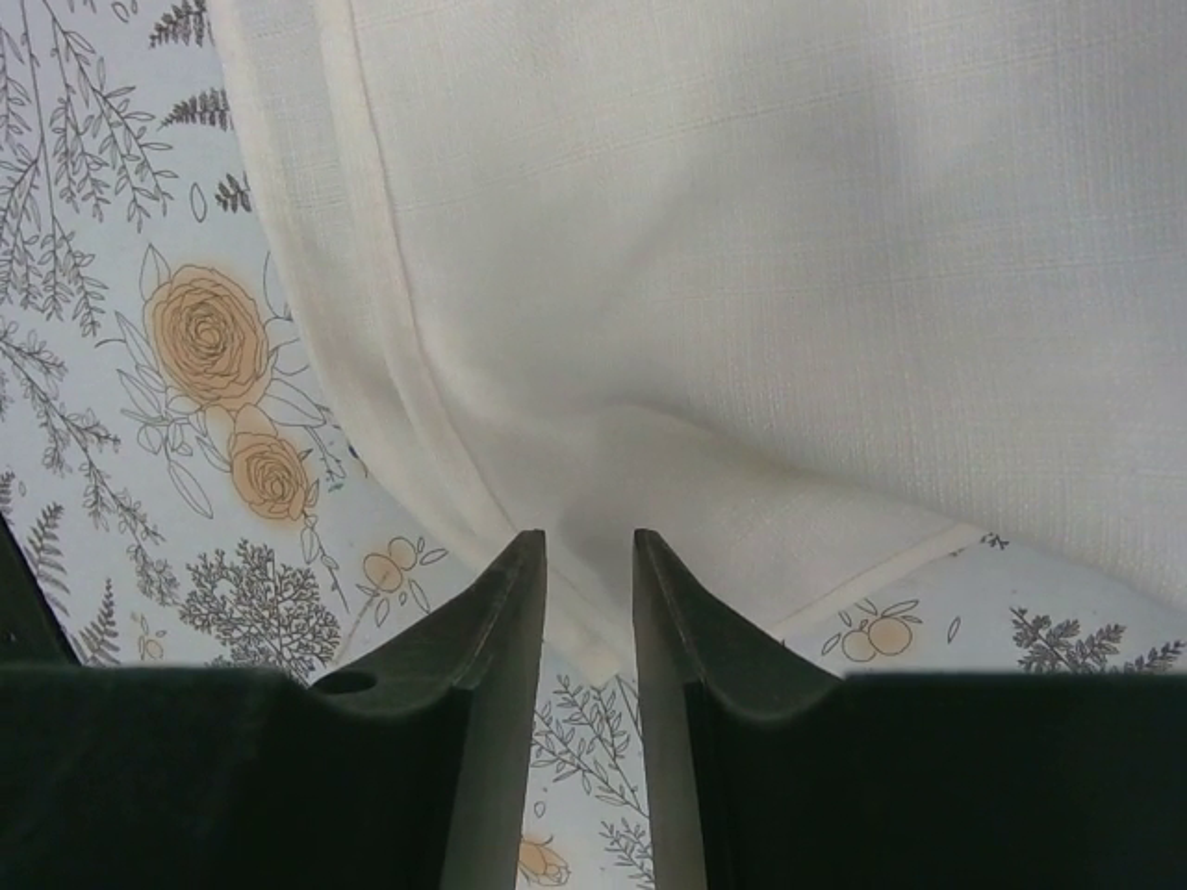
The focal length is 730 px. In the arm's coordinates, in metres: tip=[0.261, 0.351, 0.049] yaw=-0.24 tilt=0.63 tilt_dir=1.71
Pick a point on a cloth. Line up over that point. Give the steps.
Cloth: pixel (802, 286)
Going straight down, the gripper lands at: (622, 497)
Gap right in the picture ≈ 0.039 m
Gap up in the picture ≈ 0.051 m
Picture right, in the arm's axes = (cos(yaw), sin(yaw)) = (cos(-0.24), sin(-0.24)) = (0.971, -0.238)
Picture up, in the arm's axes = (-sin(yaw), cos(yaw)) = (0.238, 0.971)
Move = gap right × picture right + gap up × picture up = 0.039 × (0.971, -0.238) + 0.051 × (0.238, 0.971) = (0.050, 0.040) m
New position = tip + move = (0.261, 0.351) + (0.050, 0.040) = (0.311, 0.391) m
Length of the move = √(0.050² + 0.040²) = 0.064 m
Lined up before the move (within 0.02 m)? 0.064 ≥ 0.02, so no
